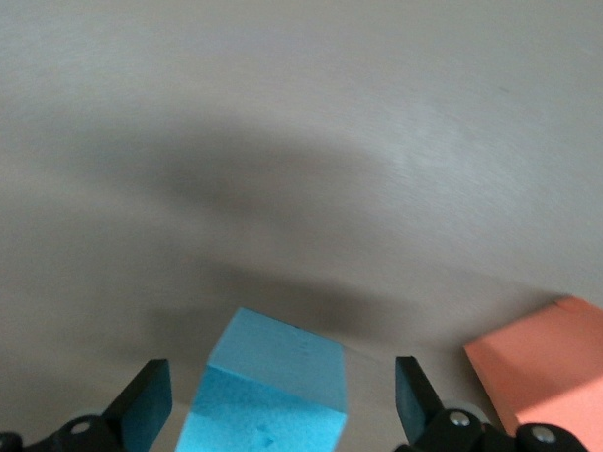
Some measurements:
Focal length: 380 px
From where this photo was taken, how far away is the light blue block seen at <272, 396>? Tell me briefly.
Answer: Depth: 14.3 cm.
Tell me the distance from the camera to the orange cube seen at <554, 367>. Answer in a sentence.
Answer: It's 15.5 cm away.
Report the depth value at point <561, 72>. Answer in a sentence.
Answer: The camera is 17.5 cm from point <561, 72>.
